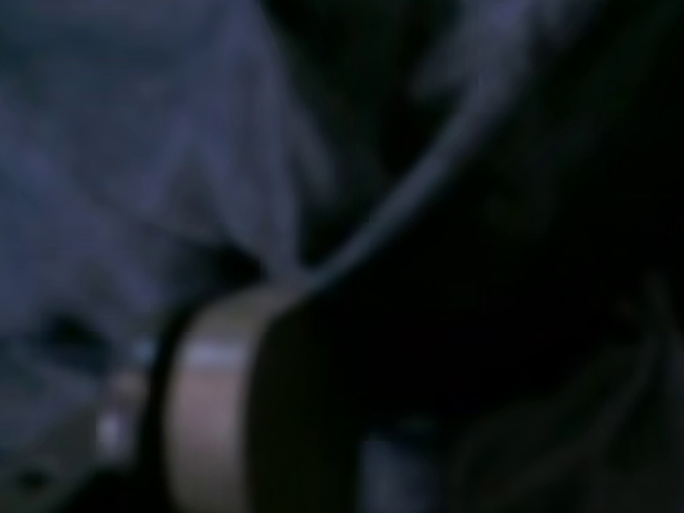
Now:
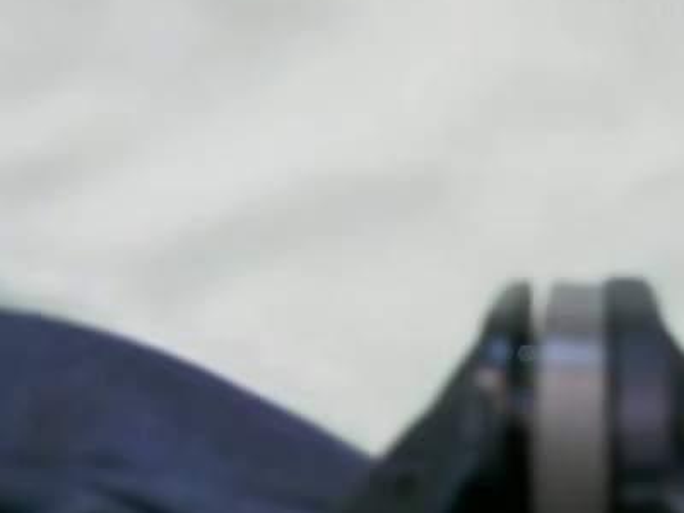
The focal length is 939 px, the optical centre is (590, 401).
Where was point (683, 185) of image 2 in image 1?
out of view
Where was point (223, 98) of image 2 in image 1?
out of view
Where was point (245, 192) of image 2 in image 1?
out of view
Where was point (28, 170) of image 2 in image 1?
out of view
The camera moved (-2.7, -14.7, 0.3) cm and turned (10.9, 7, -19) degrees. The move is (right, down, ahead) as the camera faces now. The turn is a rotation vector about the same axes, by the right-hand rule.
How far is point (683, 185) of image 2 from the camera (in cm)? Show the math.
In image 1: out of view, so can't triangulate
Depth ~ 20.3 cm
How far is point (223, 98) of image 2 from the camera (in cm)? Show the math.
In image 1: out of view, so can't triangulate
Depth ~ 23.4 cm
